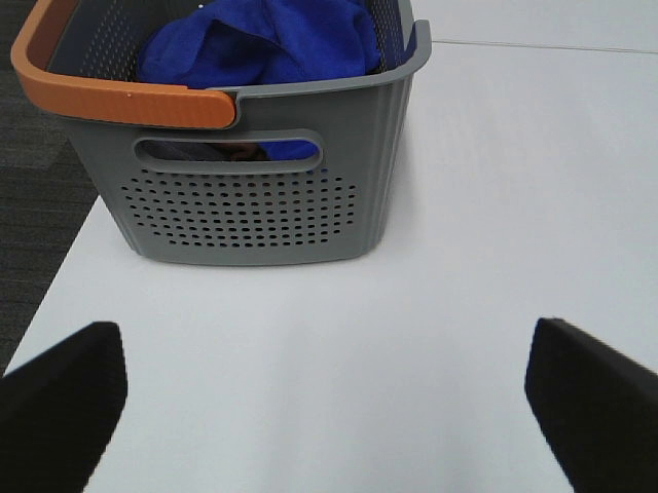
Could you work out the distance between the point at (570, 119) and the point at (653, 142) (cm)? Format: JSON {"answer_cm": 8.7}
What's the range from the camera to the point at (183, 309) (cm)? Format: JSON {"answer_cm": 42.0}
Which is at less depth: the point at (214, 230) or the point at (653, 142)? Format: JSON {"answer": "point at (214, 230)"}
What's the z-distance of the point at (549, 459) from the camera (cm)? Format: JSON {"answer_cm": 34.4}
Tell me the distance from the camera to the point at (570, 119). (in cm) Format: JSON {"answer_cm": 58.1}
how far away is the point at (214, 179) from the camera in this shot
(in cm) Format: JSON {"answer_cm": 35.1}
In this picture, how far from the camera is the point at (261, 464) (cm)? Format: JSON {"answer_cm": 34.3}
